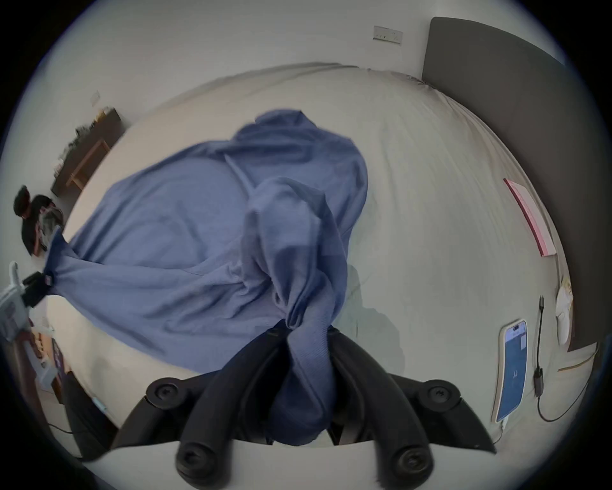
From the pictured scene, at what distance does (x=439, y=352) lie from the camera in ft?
0.447

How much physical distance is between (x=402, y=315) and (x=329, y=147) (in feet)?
0.801

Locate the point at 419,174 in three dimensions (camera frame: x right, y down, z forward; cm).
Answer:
(18.0, -11.2, 23.7)

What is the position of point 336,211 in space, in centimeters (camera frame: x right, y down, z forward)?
(3.4, -3.9, 20.0)

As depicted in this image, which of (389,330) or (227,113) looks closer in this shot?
(389,330)

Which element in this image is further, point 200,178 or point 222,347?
point 200,178

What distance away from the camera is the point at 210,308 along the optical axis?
0.165 m

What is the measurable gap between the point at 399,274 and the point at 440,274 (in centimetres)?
5.7

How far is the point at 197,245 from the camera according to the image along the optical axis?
19.7 centimetres

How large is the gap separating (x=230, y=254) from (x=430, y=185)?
11.53 inches

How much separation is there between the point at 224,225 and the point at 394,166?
0.261m

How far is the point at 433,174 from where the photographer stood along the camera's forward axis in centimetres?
23.7

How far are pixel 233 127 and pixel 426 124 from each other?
46.4 centimetres

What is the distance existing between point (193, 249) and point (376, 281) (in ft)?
0.698

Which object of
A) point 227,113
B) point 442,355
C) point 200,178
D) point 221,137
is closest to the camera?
point 442,355

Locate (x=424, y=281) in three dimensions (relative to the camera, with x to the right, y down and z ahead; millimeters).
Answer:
(131, 40, 170)

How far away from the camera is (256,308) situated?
0.163m

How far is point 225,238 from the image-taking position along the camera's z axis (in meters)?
0.198

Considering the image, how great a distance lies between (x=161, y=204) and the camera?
241mm

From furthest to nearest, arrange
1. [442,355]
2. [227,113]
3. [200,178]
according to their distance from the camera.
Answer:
1. [227,113]
2. [200,178]
3. [442,355]

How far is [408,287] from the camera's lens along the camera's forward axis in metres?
0.169

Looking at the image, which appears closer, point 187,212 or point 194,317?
point 194,317

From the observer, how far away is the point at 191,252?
0.193 m
